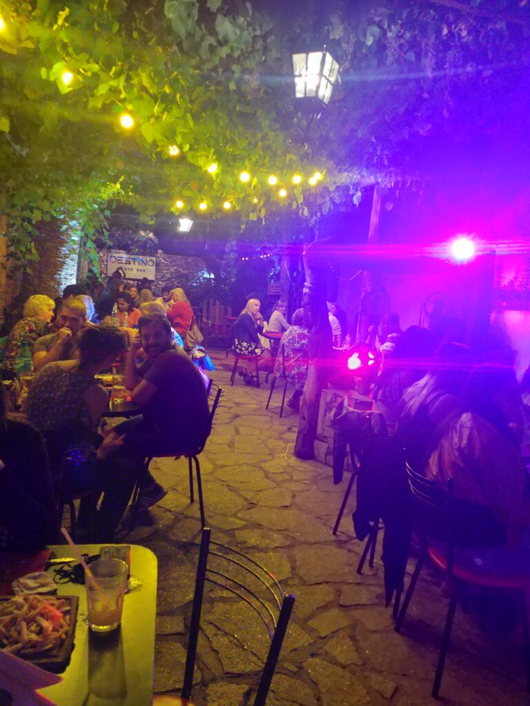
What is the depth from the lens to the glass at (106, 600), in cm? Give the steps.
Opposite edges: (106, 558), (106, 633)
True span across the line of sight ~ 15.3 cm
Span in the image = 633 - 558 = 75 px
Focal length ~ 530 px
Distance = focal length * true span / span in the image = 530 * 15.3 / 75 = 108.1 cm
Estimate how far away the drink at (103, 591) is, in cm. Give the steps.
Opposite edges: (106, 558), (106, 633)
True span across the line of sight ~ 15.3 cm
Span in the image = 633 - 558 = 75 px
Distance = focal length * true span / span in the image = 530 * 15.3 / 75 = 108.1 cm
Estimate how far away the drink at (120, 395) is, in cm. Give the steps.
Opposite edges: (117, 386), (117, 406)
True span across the line of sight ~ 11.6 cm
Span in the image = 406 - 386 = 20 px
Distance = focal length * true span / span in the image = 530 * 11.6 / 20 = 307.4 cm
